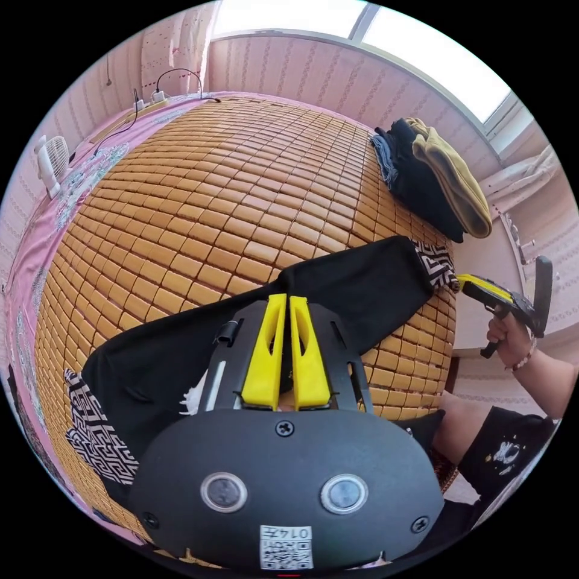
Q: Compute the depth of the spot at pixel (371, 197) in camera coordinates. In cm, please.
A: Roughly 25.1 cm from the viewpoint.
Q: Quick one: depth of the spot at pixel (391, 184) in cm?
A: It's about 24.9 cm away.
Q: How far off is the spot at pixel (411, 365) from whoever took this picture in cm?
A: Close to 19.3 cm.
Q: Which object has the greater depth, the spot at pixel (218, 255) or the spot at pixel (274, 173)?
A: The spot at pixel (274, 173), by depth.
Q: Judging by depth only, is the spot at pixel (410, 268) nearer to the viewer than the spot at pixel (386, 327)? (Y/N)
A: N
Q: Give me the direct distance from the spot at pixel (274, 173) to the spot at pixel (386, 327). In cm, please.
A: 27.4 cm or so.
Q: Estimate, in the real 3D scene, the distance from the spot at pixel (218, 255) to the spot at pixel (410, 268). In cm, please.
A: Roughly 26.7 cm in a straight line.
